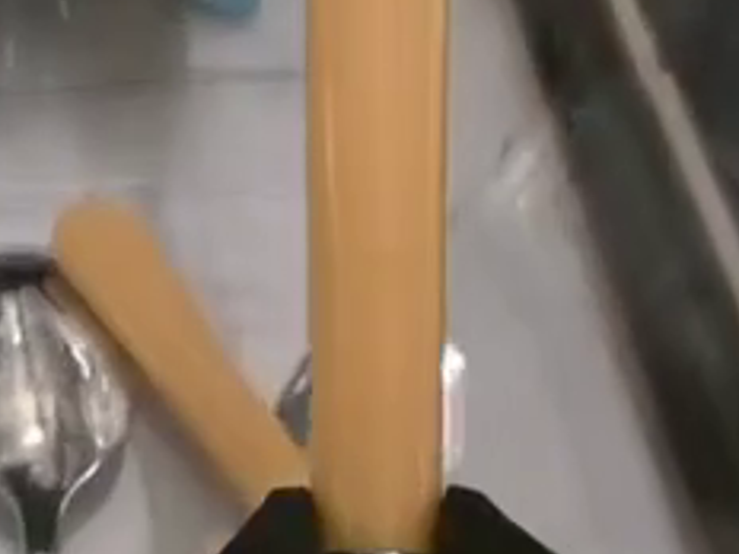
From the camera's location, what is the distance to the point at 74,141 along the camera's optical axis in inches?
9.78

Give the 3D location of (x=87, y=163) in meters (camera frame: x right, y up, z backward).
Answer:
(-0.069, 0.027, -0.246)

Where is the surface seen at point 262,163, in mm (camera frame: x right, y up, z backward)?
(-27, 28, -260)

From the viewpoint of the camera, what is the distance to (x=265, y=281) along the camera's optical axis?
24.2cm

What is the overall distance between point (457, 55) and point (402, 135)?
20.5 centimetres

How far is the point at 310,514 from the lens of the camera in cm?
9.5

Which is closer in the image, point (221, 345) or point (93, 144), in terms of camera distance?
point (221, 345)

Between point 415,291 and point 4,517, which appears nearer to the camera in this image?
point 415,291

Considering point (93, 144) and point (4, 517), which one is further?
point (93, 144)

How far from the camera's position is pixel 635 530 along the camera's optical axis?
0.24 metres

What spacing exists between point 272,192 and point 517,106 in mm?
80

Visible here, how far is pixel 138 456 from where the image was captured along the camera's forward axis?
0.676 ft

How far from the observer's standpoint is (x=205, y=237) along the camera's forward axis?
24.4 centimetres

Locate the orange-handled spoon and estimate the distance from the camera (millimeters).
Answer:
(377, 230), 104 millimeters

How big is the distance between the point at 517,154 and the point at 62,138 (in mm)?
121

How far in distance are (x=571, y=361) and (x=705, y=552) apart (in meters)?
0.05

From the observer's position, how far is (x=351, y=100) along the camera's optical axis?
0.11 metres

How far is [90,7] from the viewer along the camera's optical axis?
26.5cm
